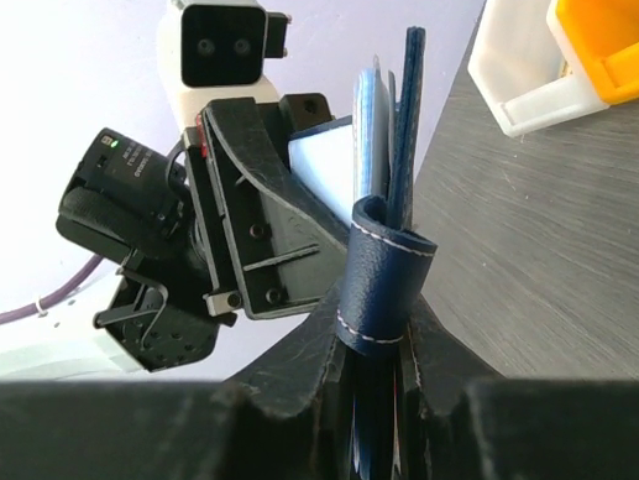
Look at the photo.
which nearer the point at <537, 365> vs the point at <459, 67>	The point at <537, 365>.
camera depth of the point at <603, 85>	0.303 m.
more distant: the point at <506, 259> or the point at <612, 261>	The point at <506, 259>.
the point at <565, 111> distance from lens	0.350 m.
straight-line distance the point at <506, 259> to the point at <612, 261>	0.123 m.
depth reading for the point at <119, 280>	0.385 m.
